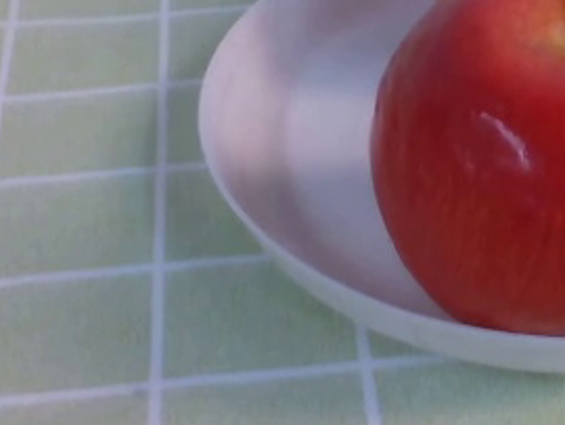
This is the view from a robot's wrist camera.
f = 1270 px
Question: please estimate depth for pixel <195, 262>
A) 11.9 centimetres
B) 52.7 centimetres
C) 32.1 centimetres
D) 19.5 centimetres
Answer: C

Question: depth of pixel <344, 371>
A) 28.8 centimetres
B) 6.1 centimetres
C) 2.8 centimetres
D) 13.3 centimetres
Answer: A

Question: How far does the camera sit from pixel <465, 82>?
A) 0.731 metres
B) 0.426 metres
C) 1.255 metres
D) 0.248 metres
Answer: D

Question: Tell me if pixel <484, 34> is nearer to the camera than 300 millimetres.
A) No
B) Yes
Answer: B

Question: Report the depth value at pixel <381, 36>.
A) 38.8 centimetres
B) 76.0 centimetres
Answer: A

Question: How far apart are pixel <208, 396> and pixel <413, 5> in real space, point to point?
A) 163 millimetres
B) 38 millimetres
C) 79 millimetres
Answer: A

